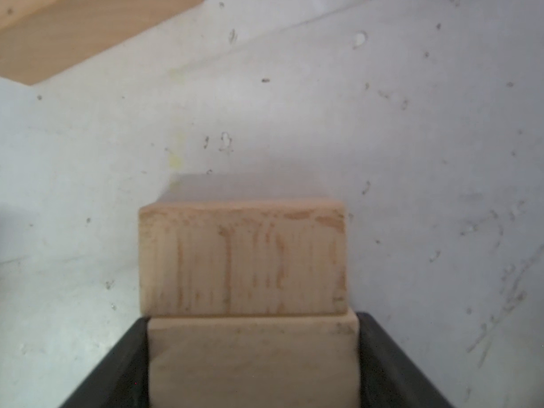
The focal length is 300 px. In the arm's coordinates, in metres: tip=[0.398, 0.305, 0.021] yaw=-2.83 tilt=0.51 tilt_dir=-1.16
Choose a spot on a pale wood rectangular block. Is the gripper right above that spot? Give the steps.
Pale wood rectangular block: at (254, 371)
Where the gripper would land: (252, 333)
Gap right in the picture ≈ 0.001 m
Gap up in the picture ≈ -0.003 m
Picture right, in the arm's axes = (cos(yaw), sin(yaw)) = (cos(-2.83), sin(-2.83)) = (-0.952, -0.307)
Picture up, in the arm's axes = (-sin(yaw), cos(yaw)) = (0.307, -0.952)
Move = gap right · picture right + gap up · picture up = 0.001 · (-0.952, -0.307) + (-0.003) · (0.307, -0.952) = (-0.002, 0.003) m
New position = tip + move = (0.398, 0.305) + (-0.002, 0.003) = (0.396, 0.308) m
Length of the move = √((-0.002)² + 0.003²) = 0.004 m
Lined up (within 0.02 m)? 0.004 < 0.02, so yes
